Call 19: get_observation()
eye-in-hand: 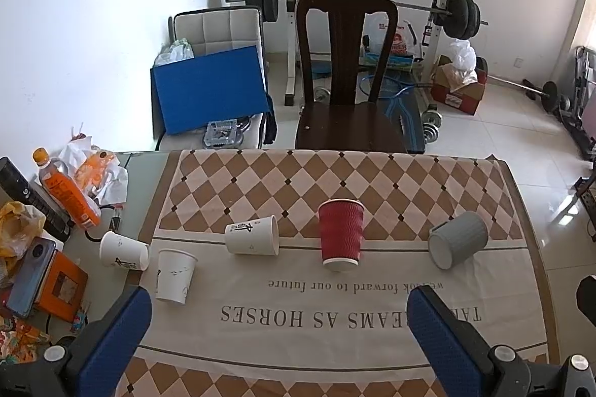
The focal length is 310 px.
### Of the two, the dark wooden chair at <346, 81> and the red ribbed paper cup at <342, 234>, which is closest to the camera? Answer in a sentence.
Of the dark wooden chair at <346, 81> and the red ribbed paper cup at <342, 234>, the lower depth value goes to the red ribbed paper cup.

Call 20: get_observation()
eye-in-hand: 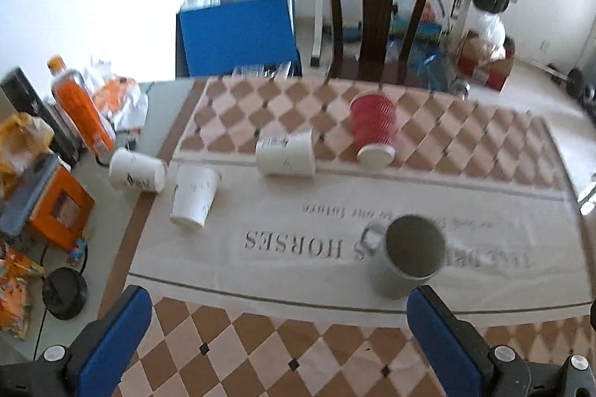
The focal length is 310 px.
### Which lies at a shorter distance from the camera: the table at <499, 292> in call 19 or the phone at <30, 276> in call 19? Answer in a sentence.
Of the table at <499, 292> in call 19 and the phone at <30, 276> in call 19, the one in front from the camera's view is the phone.

